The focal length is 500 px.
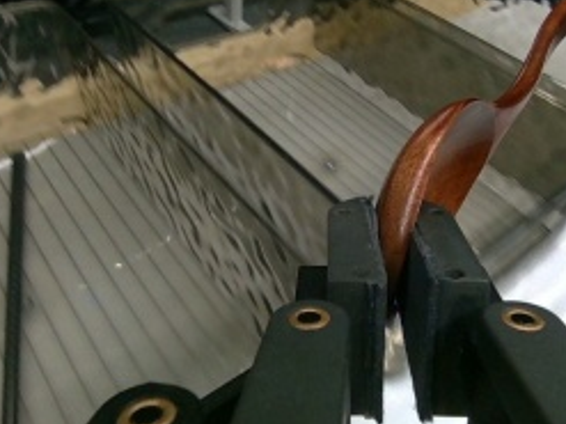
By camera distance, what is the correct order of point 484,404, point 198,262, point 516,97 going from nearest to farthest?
point 484,404 → point 516,97 → point 198,262

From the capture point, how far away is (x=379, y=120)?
35.5 centimetres

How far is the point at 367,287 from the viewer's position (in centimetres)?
7.8

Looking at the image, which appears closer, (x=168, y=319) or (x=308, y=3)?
(x=168, y=319)

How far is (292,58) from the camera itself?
16.00 inches

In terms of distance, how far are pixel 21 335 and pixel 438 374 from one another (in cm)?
20.5

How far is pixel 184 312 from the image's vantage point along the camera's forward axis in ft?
0.780

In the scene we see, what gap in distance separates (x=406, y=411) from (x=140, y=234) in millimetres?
159

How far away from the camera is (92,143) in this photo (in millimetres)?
320

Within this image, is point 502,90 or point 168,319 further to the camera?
point 502,90

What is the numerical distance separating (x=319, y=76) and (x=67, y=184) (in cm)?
20.2

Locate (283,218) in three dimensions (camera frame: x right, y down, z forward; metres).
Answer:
(0.001, 0.003, 0.229)

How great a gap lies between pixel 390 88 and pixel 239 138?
171 millimetres

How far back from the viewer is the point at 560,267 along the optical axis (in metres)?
0.268

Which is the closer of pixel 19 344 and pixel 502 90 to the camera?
pixel 19 344

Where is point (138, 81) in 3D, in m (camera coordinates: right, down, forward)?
(-0.086, -0.080, 0.312)

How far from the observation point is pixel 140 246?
10.41 inches

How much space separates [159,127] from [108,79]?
5.5 cm

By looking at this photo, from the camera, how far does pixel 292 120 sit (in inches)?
13.80

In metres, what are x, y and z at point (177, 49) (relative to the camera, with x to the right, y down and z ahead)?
(-0.072, -0.113, 0.353)

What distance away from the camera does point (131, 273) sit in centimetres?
25.2

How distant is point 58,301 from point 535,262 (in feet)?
0.816

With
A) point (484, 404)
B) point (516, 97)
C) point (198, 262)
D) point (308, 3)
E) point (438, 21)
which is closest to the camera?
point (484, 404)
